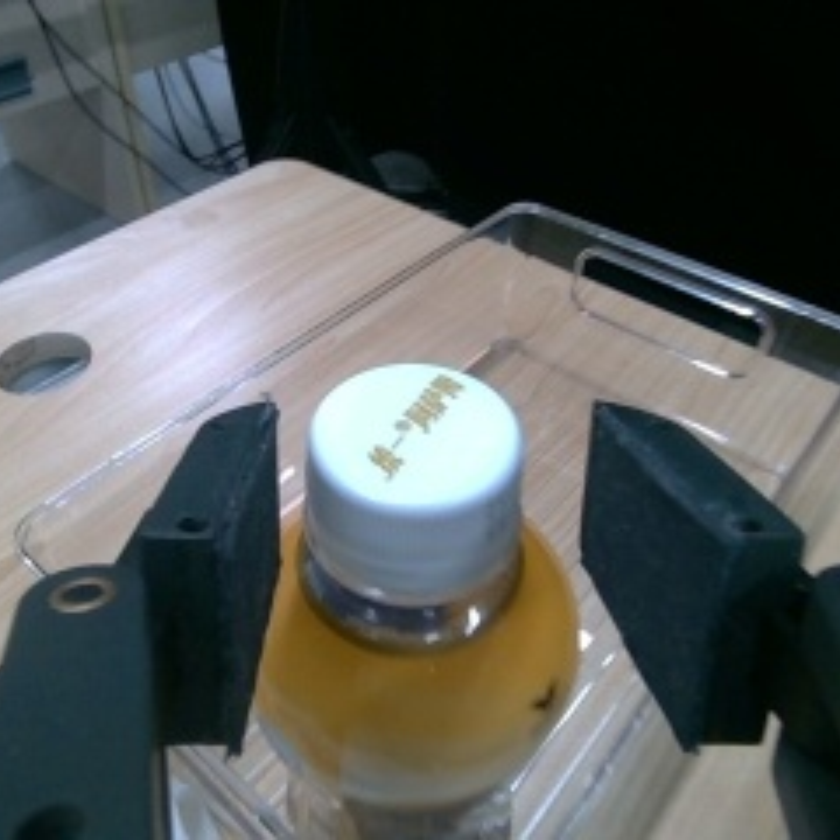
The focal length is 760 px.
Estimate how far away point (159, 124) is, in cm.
158.9
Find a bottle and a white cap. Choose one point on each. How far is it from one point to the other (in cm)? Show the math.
Bottle: pixel (421, 645), depth ≈ 9.4 cm
White cap: pixel (411, 516), depth ≈ 8.5 cm
Gap in the image plane ≈ 1.8 cm
Depth gap = 9.4 − 8.5 = 0.9 cm
Total distance = √(gap in the image plane² + depth gap²) = √(1.8² + 0.9²) = 2.0 cm
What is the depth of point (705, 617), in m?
0.073
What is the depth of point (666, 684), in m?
0.081
